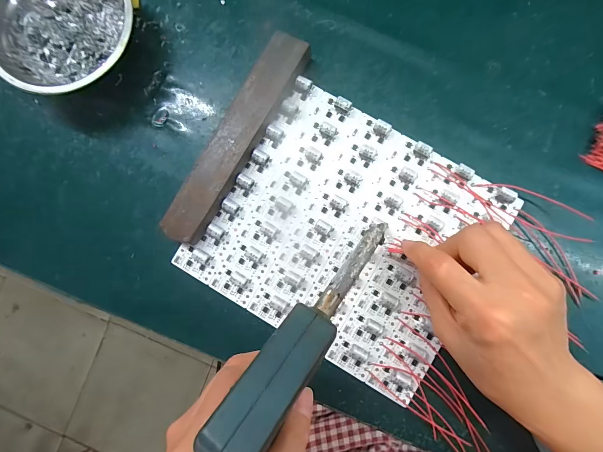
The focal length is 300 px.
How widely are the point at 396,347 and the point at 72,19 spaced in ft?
1.362

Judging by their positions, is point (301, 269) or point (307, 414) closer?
point (307, 414)

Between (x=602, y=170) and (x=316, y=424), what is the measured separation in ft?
1.168

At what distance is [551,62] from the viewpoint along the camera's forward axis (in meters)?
0.271

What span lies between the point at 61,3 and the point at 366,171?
318 millimetres

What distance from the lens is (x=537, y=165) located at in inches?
10.47

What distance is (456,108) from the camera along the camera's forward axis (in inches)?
10.70

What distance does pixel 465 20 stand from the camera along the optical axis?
0.273 metres

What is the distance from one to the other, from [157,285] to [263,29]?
0.255 meters

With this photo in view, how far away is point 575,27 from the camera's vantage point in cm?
27.5

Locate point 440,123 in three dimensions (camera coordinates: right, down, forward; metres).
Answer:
(0.125, -0.092, 0.272)

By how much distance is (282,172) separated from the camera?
27.2cm

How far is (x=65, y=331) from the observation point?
3.296 feet

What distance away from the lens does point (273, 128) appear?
26.6 centimetres

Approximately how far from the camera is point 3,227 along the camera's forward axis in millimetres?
268

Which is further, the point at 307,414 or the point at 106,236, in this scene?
the point at 106,236

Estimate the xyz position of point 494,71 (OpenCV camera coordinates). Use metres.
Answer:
(0.172, -0.138, 0.271)

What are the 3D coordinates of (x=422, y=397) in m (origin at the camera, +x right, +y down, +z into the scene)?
(0.101, 0.143, 0.254)

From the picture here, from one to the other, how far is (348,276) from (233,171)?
13.4cm

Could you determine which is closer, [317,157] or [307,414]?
[307,414]

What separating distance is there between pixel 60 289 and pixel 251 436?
0.245 meters
